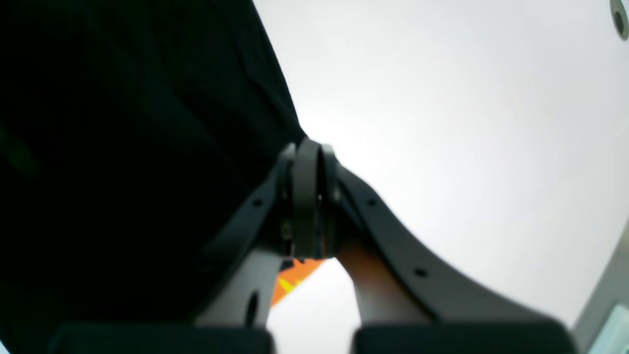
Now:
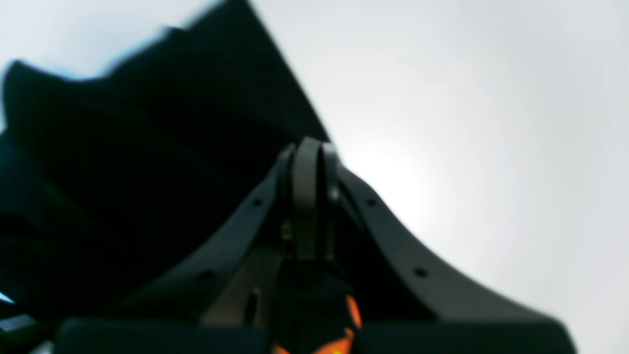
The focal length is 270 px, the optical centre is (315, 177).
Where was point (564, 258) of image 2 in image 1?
[461, 211]
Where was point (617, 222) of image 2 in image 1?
[497, 183]
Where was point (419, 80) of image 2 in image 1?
[367, 42]
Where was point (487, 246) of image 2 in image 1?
[408, 199]
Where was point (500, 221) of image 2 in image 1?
[419, 179]
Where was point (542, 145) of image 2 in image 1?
[455, 116]
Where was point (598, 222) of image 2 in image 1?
[485, 183]
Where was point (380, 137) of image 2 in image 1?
[329, 91]
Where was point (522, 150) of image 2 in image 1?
[440, 118]
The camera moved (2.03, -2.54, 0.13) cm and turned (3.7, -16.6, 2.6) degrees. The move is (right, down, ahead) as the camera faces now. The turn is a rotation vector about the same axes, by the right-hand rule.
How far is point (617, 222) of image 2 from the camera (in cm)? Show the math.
In image 1: (497, 183)
Lens distortion: too large to triangulate
Depth by eye ≈ 22.5 cm
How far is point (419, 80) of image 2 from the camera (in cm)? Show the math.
In image 1: (367, 42)
Lens distortion: small
With the camera's turn undone = (367, 42) rotated by (-3.7, 16.6, -2.6) degrees = (446, 47)
Shift in y = 47 − 80 = -33 px
Pixels from centre = 47 − 177 = -130 px
Depth = (focal length × move down − pixels from centre × move ahead) / shift = (270 × (-2.54) − (-130) × 0.13) / (-33) = (-685.8 − (-16.9)) / (-33) = -668.9 / (-33) = 20.3 cm
